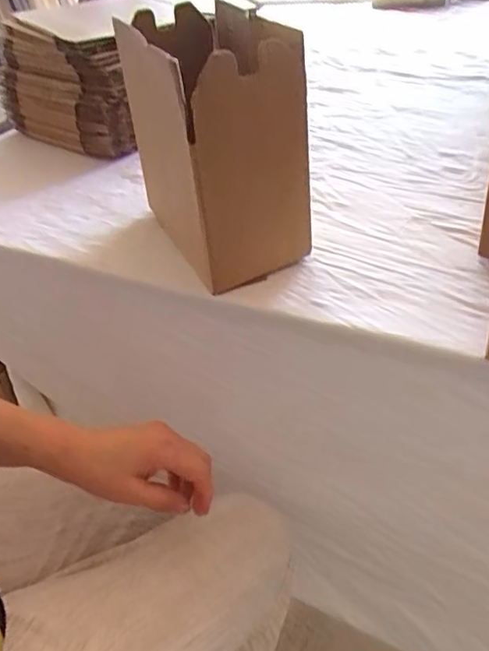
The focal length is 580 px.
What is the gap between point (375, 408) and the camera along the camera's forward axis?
0.477 m

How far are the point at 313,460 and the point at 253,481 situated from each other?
0.121 meters

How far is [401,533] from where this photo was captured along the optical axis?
1.914ft

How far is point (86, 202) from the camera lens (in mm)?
686

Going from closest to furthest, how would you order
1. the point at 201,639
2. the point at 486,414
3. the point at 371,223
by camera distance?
the point at 486,414 → the point at 201,639 → the point at 371,223

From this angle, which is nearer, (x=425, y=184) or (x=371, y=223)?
(x=371, y=223)

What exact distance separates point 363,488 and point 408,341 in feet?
0.682

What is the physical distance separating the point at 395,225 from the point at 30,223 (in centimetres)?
39.2

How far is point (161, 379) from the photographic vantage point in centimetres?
62.9

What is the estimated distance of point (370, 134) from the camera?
79.2cm

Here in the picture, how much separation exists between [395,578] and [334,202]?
42.5cm

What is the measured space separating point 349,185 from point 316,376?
0.272 meters

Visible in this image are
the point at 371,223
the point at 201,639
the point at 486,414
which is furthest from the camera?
the point at 371,223

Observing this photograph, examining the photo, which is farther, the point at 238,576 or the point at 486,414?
the point at 238,576

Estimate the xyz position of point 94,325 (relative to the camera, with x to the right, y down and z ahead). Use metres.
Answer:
(-0.160, 0.000, 0.620)

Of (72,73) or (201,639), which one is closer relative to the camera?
(201,639)

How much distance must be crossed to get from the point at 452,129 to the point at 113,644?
2.399 feet

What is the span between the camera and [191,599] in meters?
0.481

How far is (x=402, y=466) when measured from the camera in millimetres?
508

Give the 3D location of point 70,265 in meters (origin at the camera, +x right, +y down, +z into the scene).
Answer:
(-0.169, -0.059, 0.568)

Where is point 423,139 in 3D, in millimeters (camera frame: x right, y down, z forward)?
(228, -238, 741)

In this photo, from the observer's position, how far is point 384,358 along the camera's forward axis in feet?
1.438

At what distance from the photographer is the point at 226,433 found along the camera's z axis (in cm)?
62.9
